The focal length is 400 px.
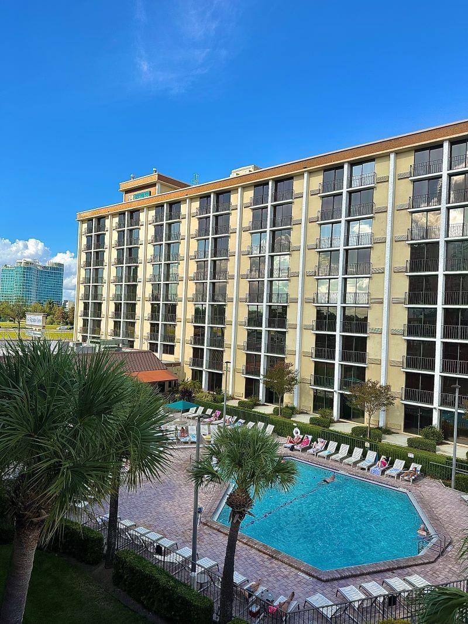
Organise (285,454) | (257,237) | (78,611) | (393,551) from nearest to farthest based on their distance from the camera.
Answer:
(78,611) < (393,551) < (285,454) < (257,237)

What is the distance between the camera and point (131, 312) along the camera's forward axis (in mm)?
51062

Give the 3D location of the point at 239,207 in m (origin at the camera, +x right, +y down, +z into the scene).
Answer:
(0.56, -10.57, 40.38)

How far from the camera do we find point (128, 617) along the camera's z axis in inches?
438

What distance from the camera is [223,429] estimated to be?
12.7m

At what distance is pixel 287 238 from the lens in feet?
122

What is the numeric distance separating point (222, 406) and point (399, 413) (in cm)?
1405

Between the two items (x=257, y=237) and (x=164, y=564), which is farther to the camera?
(x=257, y=237)

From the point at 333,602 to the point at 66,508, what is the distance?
9.16 m

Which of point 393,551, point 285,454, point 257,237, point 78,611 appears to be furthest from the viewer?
point 257,237

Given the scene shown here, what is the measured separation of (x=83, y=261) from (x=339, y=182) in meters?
39.7

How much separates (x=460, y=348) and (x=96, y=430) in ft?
88.4

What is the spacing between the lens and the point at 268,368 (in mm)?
37562

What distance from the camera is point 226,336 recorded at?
41.1m

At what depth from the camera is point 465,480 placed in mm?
21047

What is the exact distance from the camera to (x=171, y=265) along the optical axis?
47.2 m

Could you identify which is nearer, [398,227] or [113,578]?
[113,578]

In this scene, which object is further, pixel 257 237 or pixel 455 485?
pixel 257 237

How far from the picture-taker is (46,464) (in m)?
7.45

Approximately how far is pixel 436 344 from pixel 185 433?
754 inches

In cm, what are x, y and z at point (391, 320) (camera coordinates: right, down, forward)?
(1220, 68, 3080)

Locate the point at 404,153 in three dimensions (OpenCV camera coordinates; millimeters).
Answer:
(13179, -12252, 30750)

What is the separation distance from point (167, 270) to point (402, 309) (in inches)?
1076
